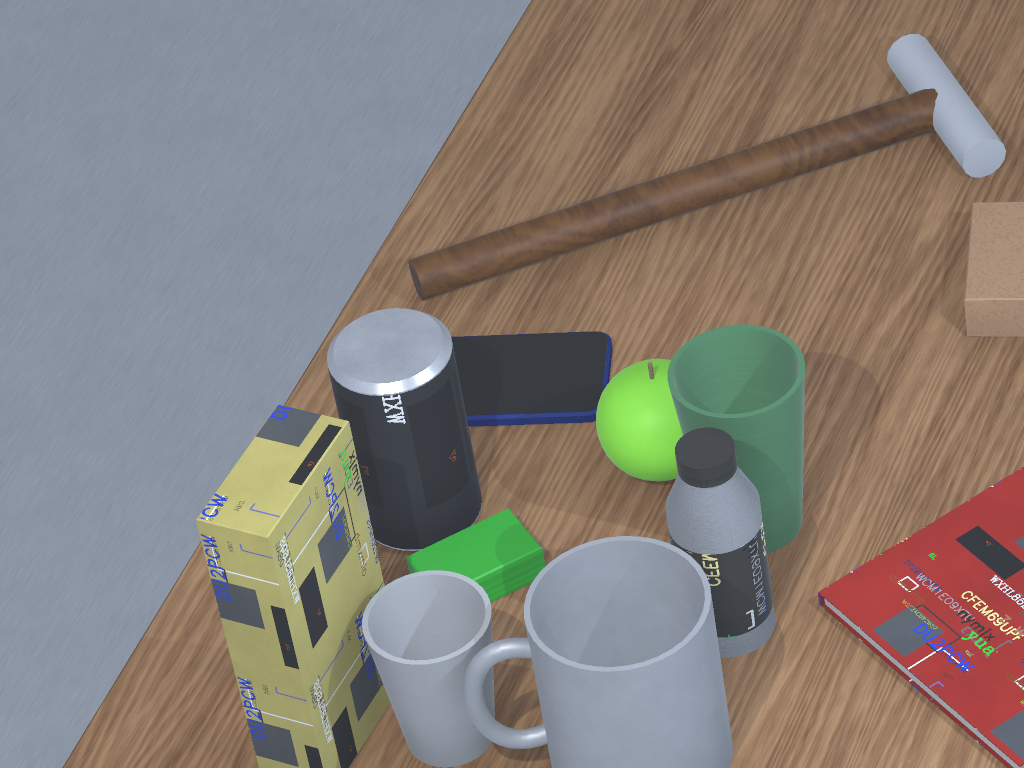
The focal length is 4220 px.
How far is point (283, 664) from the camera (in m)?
2.067
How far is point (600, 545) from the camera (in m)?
2.079
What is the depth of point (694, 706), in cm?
204.9
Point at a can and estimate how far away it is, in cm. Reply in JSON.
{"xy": [406, 426], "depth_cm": 218.3}
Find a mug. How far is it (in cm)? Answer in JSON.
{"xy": [615, 627], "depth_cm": 211.9}
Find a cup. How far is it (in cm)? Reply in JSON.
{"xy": [752, 409], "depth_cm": 221.3}
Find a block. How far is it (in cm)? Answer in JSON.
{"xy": [486, 555], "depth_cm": 220.8}
